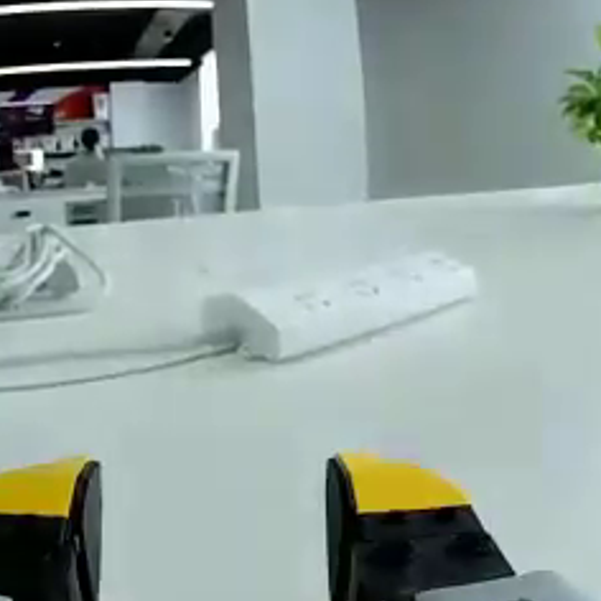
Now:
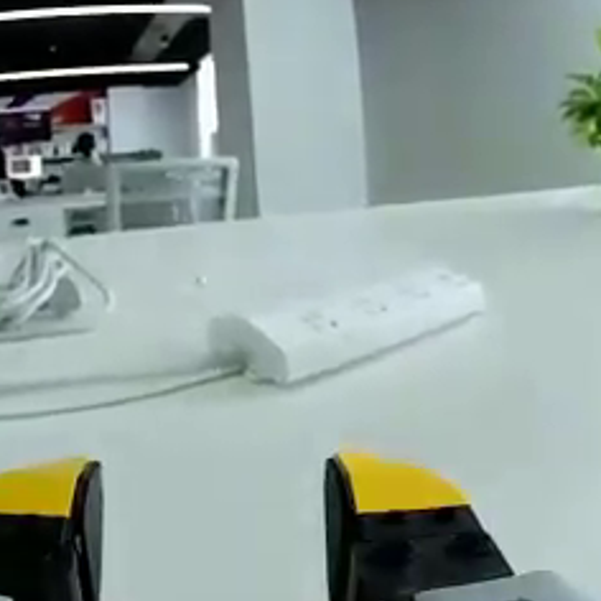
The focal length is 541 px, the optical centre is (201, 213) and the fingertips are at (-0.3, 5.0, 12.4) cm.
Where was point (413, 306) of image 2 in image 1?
[405, 289]
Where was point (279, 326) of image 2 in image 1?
[273, 304]
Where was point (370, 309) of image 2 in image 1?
[362, 290]
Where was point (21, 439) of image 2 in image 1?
[18, 408]
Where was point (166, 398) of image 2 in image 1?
[161, 373]
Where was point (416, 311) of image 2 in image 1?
[408, 294]
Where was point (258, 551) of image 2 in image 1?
[250, 522]
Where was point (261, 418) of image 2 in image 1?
[254, 394]
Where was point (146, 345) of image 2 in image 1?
[142, 325]
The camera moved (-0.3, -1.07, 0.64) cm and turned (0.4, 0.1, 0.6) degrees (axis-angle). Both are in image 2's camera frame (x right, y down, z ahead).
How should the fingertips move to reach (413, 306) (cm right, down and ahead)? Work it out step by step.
In image 1: (405, 289)
Lens distortion: too large to triangulate
Estimated depth ≈ 34.5 cm
Right of the camera ≈ 14.5 cm
Down from the camera ≈ 6.4 cm
From the fingertips = (right, down, depth) - fingertips = (14.5, 6.4, 34.5) - (-0.3, 5.0, 12.4) = (14.8, 1.4, 22.1) cm
Between the fingers? no
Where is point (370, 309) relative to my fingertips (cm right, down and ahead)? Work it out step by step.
In image 1: (362, 290)
Lens distortion: too large to triangulate
Estimated depth ≈ 33.6 cm
Right of the camera ≈ 11.0 cm
Down from the camera ≈ 6.2 cm
From the fingertips = (right, down, depth) - fingertips = (11.0, 6.2, 33.6) - (-0.3, 5.0, 12.4) = (11.3, 1.2, 21.2) cm
Between the fingers? no
